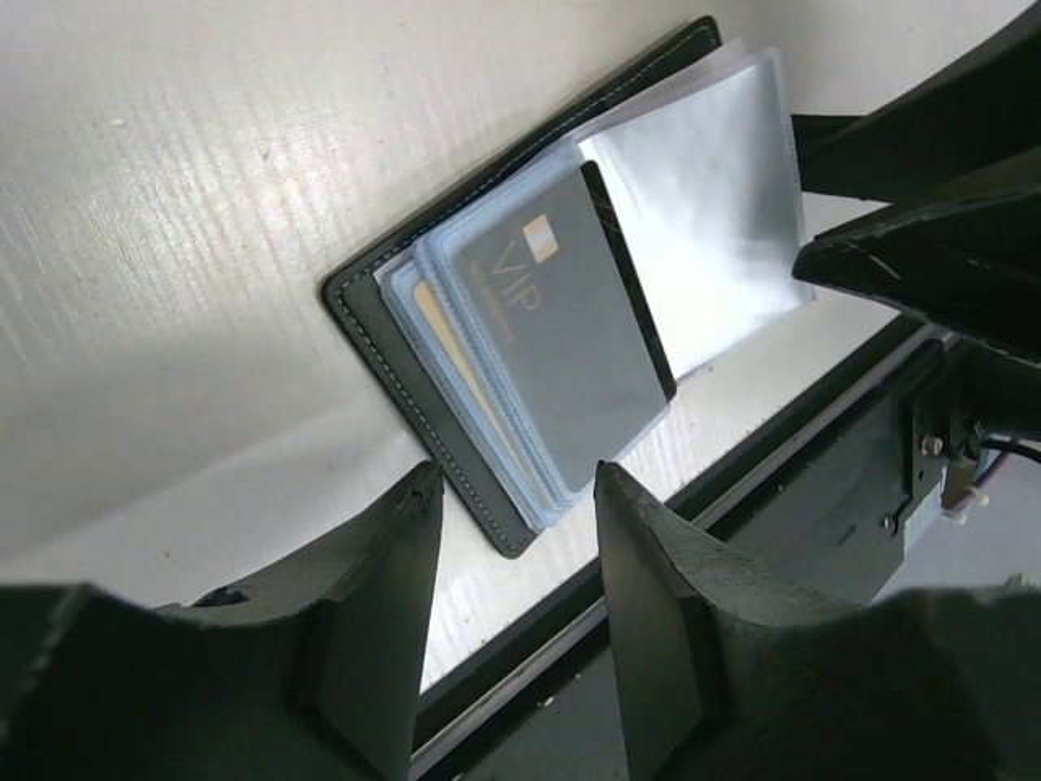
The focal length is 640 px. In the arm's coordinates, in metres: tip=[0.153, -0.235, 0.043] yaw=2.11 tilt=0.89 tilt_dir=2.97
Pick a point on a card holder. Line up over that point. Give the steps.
Card holder: at (352, 293)
Where the gripper would land: (446, 442)
Gap right in the image ≈ -0.023 m
Gap up in the image ≈ 0.041 m
Image right, in the arm's axes = (cos(yaw), sin(yaw)) = (cos(2.11), sin(2.11)) = (-0.513, 0.858)
Image up, in the arm's axes = (-sin(yaw), cos(yaw)) = (-0.858, -0.513)
Move = gap right × image right + gap up × image up = -0.023 × (-0.513, 0.858) + 0.041 × (-0.858, -0.513) = (-0.023, -0.041) m
Goal = tip + move = (0.153, -0.235) + (-0.023, -0.041) = (0.130, -0.276) m
Length of the move = √((-0.023)² + (-0.041)²) = 0.047 m
Already lined up (within 0.02 m)? 0.047 ≥ 0.02, so no
